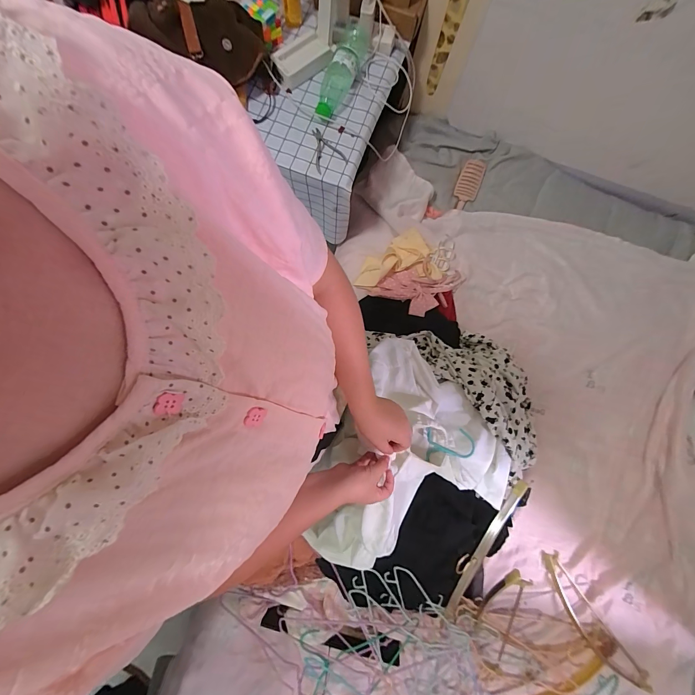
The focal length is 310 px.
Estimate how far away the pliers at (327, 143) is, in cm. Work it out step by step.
Edge pixels: (314, 128), (346, 165)
Actual span across the line of sight ≈ 11.3 cm
Span in the image = sqrt((346 - 314)^2 + (165 - 128)^2) = 49 px
Distance from the camera = focal length * actual span / span in the image = 310 * 11.3 / 49 = 71.5 cm
